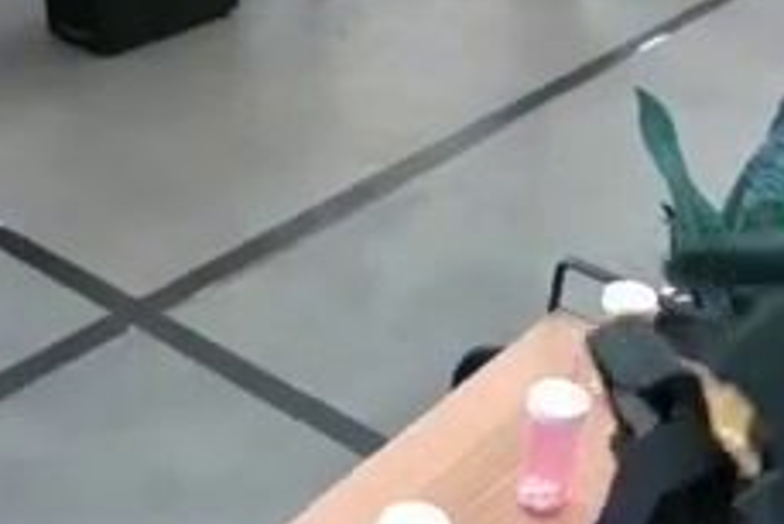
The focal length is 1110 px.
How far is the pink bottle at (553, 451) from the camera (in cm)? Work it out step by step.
True span ≈ 6.3 cm
Endpoints: (547, 513), (561, 380)
Span in the image = sqrt((561 - 547)^2 + (513 - 380)^2) = 134 px
Depth = focal length * true span / span in the image = 1110 * 6.3 / 134 = 52.2 cm
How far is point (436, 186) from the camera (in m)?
2.88
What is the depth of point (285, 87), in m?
3.26
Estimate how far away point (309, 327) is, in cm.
234.5
